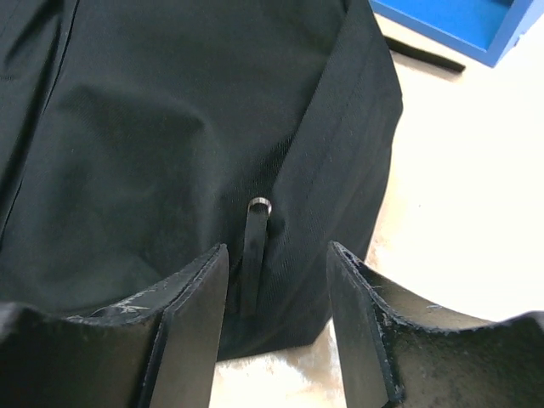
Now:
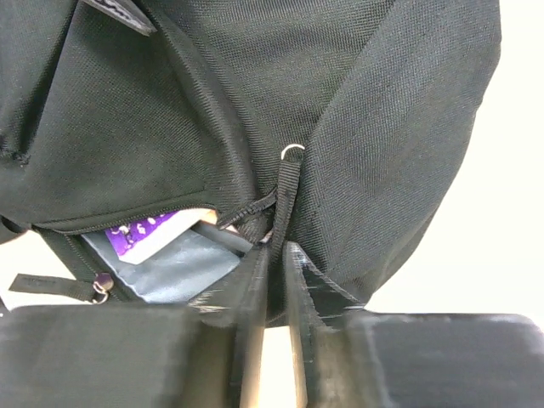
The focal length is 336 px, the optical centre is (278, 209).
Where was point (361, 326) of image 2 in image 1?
on the gripper
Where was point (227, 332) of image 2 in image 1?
on the gripper
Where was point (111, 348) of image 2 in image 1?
on the gripper
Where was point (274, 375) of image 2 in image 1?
out of view
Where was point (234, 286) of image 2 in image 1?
on the gripper
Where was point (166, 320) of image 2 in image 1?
on the gripper
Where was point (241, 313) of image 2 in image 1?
on the gripper
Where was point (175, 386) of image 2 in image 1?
on the gripper
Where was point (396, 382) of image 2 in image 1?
on the gripper
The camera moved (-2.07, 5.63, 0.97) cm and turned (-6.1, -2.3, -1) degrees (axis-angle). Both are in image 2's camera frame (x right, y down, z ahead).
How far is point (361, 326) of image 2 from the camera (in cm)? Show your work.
In image 1: it moves with the camera, so can't triangulate
Depth ~ 3.4 cm
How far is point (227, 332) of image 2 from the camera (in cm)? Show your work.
In image 1: it moves with the camera, so can't triangulate
Depth ~ 4.7 cm
